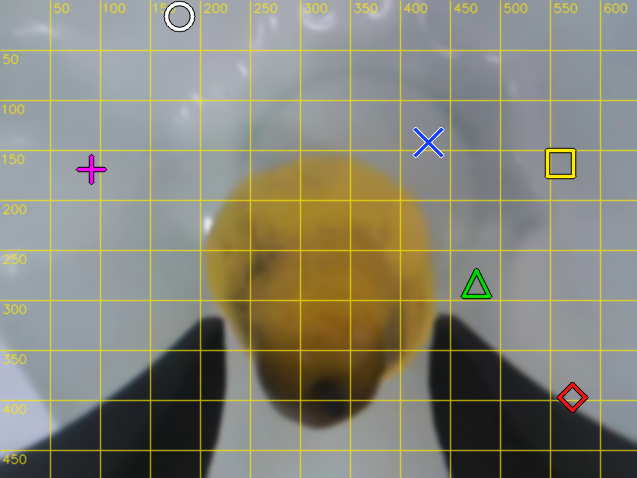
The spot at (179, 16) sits 0.160 meters from the camera.
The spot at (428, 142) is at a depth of 0.182 meters.
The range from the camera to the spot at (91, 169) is 0.175 meters.
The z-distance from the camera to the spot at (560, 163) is 0.174 meters.
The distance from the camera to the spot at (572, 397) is 0.183 meters.
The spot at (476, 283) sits 0.182 meters from the camera.
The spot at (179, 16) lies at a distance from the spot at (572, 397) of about 0.193 meters.
